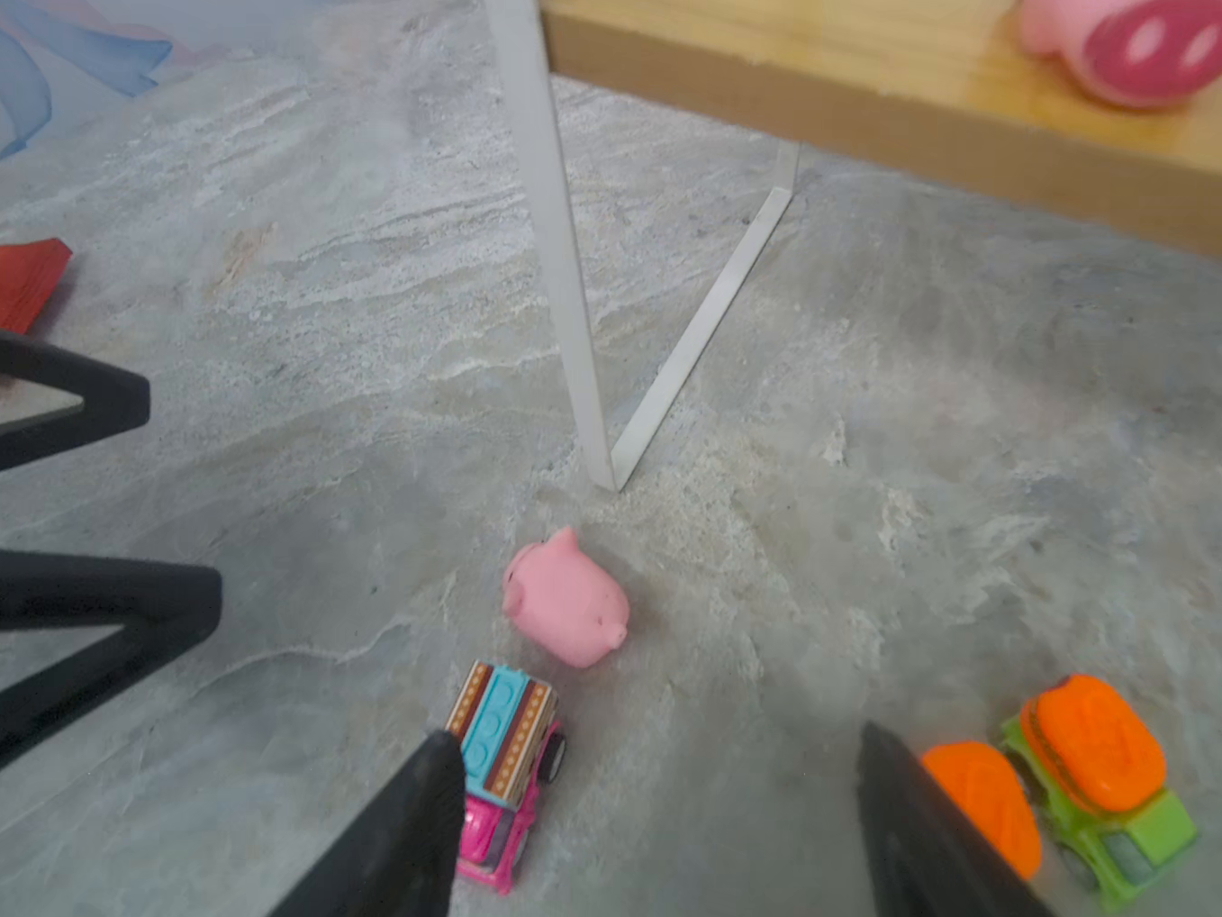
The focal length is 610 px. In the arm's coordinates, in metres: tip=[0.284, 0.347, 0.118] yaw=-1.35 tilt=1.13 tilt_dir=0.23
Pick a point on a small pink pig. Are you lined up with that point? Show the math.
Small pink pig: at (565, 605)
Where the gripper would land if lowered straight down: (661, 837)
Offset right in the picture ~ -0.029 m
Offset up in the picture ~ 0.056 m
Picture right, in the arm's axes = (cos(yaw), sin(yaw)) = (cos(-1.35), sin(-1.35)) = (0.219, -0.976)
Picture up, in the arm's axes = (-sin(yaw), cos(yaw)) = (0.976, 0.219)
Move = offset right * picture right + offset up * picture up = -0.029 * (0.219, -0.976) + 0.056 * (0.976, 0.219) = (0.048, 0.041) m
Goal = tip + move = (0.284, 0.347) + (0.048, 0.041) = (0.332, 0.388) m
Distance to move = sqrt(0.048**2 + 0.041**2) = 0.063 m
Lined up (within 0.02 m)? 0.063 >= 0.02, so no
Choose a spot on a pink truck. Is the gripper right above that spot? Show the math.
Pink truck: at (505, 725)
Where the gripper would land if lowered straight down: (661, 837)
Offset right in the picture ~ -0.041 m
Offset up in the picture ~ 0.022 m
Picture right, in the arm's axes = (cos(yaw), sin(yaw)) = (cos(-1.35), sin(-1.35)) = (0.219, -0.976)
Picture up, in the arm's axes = (-sin(yaw), cos(yaw)) = (0.976, 0.219)
Move = offset right * picture right + offset up * picture up = -0.041 * (0.219, -0.976) + 0.022 * (0.976, 0.219) = (0.012, 0.045) m
Goal = tip + move = (0.284, 0.347) + (0.012, 0.045) = (0.296, 0.392) m
Distance to move = sqrt(0.012**2 + 0.045**2) = 0.047 m
Lined up (within 0.02 m)? 0.047 >= 0.02, so no
